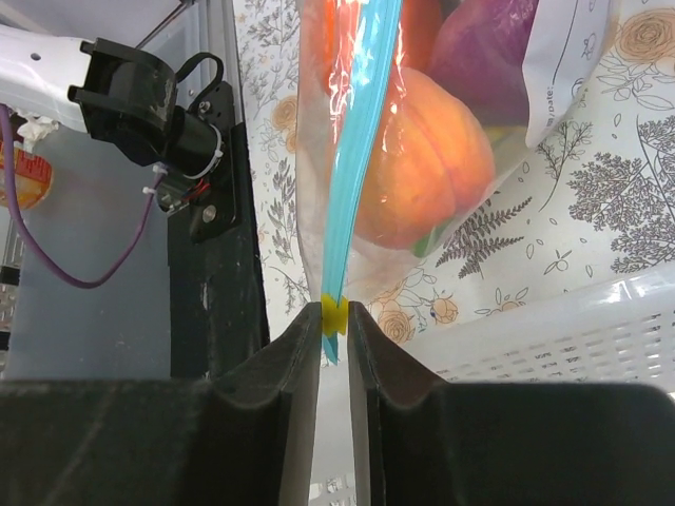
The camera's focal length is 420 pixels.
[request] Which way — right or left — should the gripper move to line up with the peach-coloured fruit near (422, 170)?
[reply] right
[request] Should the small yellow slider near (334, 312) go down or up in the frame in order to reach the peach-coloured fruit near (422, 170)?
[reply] up
